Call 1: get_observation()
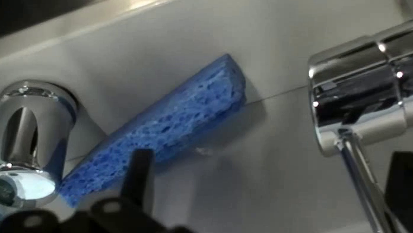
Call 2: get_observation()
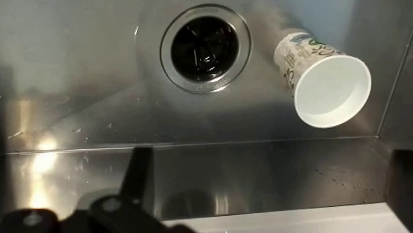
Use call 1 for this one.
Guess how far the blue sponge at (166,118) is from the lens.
Estimated at 20.6 cm.
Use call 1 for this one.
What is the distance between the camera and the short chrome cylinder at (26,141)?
Approximately 22.9 cm.
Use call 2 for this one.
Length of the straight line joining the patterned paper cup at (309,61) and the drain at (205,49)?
Approximately 14.8 cm.
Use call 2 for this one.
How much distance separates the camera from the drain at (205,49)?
Depth: 56.6 cm.
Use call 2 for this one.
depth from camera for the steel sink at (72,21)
It's roughly 49.8 cm from the lens.
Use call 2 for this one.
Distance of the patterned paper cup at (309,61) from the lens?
The patterned paper cup at (309,61) sits about 47.2 cm away.
